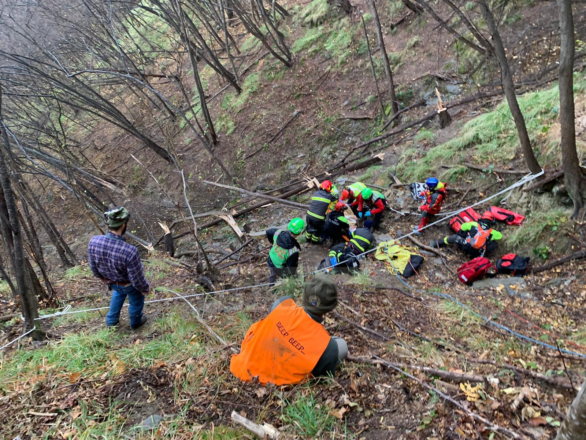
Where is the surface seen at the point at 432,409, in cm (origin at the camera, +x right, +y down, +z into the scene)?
(106, 143, 262)

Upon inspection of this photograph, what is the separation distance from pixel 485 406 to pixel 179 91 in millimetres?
20711

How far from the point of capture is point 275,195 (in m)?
11.3

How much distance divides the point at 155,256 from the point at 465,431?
8.50m

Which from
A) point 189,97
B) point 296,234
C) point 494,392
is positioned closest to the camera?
point 494,392

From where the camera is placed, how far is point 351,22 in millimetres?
14922

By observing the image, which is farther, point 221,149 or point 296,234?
point 221,149

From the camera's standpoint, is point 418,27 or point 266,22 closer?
point 418,27

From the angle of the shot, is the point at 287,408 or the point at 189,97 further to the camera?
the point at 189,97

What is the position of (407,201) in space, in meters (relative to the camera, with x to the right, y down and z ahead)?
(2.75, -0.44, 8.31)

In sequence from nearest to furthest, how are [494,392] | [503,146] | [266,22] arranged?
[494,392] → [503,146] → [266,22]

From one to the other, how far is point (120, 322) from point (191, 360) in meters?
1.81

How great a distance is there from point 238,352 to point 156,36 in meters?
24.8

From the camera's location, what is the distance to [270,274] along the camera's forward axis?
6.40 meters

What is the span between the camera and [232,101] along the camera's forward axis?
54.1ft

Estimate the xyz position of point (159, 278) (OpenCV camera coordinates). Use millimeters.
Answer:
(-2752, 1200, 7152)

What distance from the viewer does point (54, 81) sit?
8.10 m

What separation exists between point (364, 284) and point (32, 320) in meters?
4.32

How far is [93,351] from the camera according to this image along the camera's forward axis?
3621 millimetres

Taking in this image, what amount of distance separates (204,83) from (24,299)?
17443 mm

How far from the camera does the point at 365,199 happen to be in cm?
794

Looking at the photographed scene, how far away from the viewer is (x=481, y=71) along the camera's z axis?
34.8 ft

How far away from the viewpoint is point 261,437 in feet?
8.29
